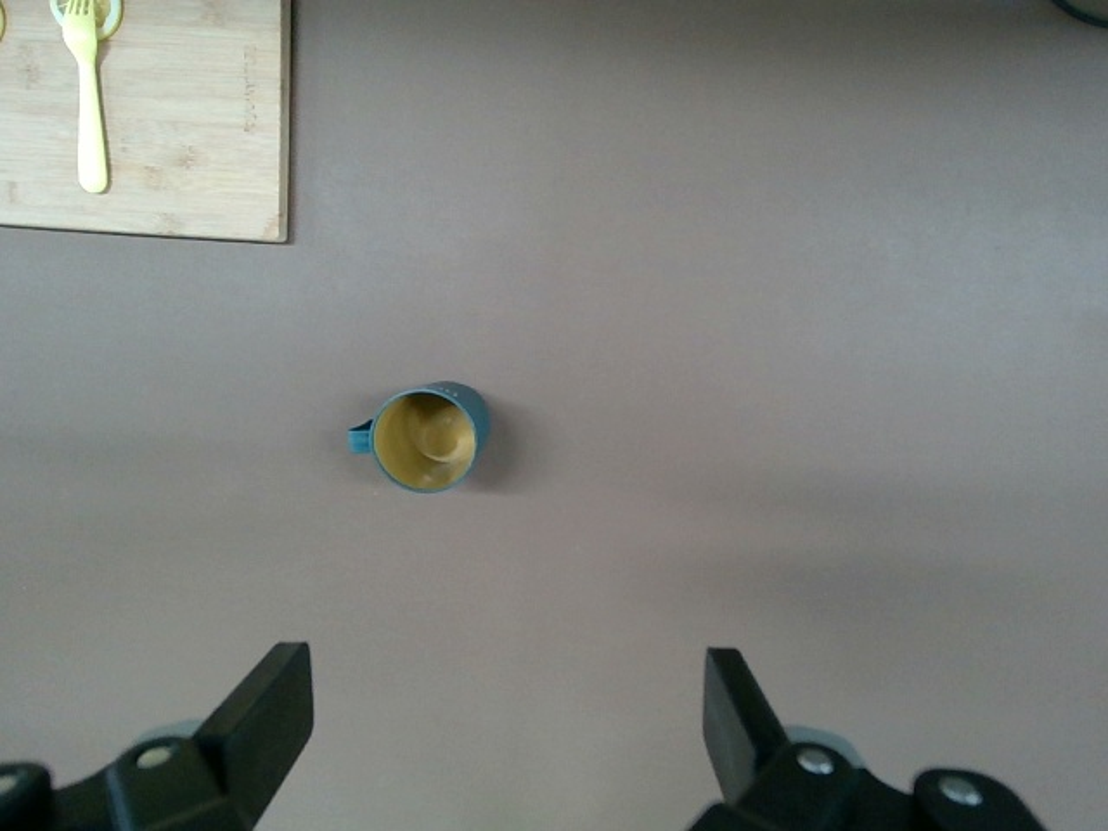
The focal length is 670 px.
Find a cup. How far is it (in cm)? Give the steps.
Pixel: (425, 437)
Endpoints: (384, 472), (479, 396)
Apparent size = √((479 − 384)² + (472 − 396)²) = 122 px
Physical size ≈ 10.3 cm
Distance = focal length × physical size ÷ apparent size = 670 × 10.3 ÷ 122 = 56.6 cm
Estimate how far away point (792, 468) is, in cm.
59.8
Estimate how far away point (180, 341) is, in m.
0.601
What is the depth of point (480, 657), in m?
0.635
